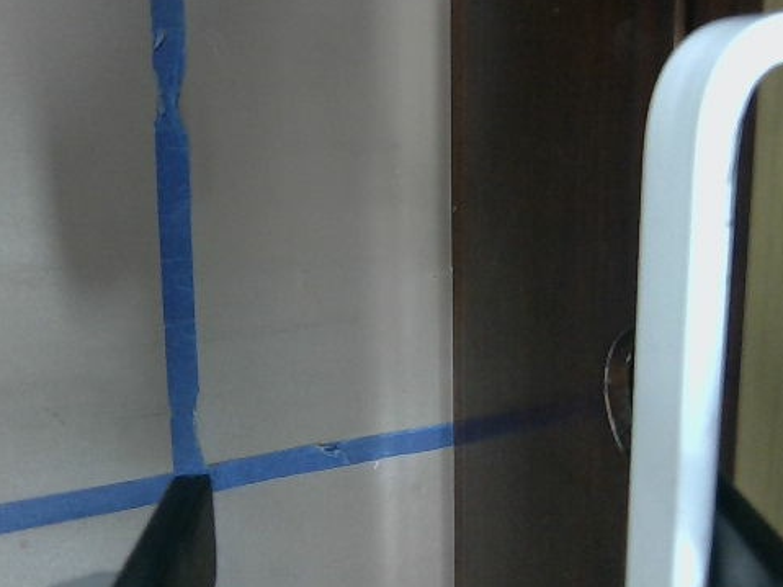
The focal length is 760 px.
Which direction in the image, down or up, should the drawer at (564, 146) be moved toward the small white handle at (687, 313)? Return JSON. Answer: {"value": "down"}
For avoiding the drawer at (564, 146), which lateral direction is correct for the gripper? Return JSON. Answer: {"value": "left"}
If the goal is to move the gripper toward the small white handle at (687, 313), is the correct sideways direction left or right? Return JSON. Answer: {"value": "right"}
